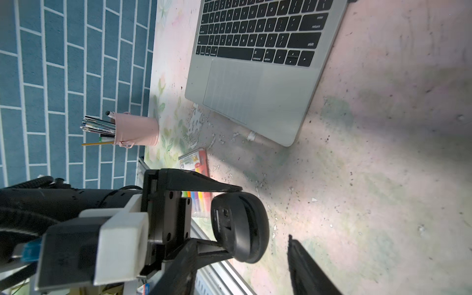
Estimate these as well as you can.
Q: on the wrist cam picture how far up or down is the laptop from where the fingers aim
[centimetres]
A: Up: 11.3 cm.
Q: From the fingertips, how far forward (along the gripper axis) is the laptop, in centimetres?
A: Roughly 22.7 cm.
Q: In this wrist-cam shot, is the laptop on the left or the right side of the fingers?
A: Right.
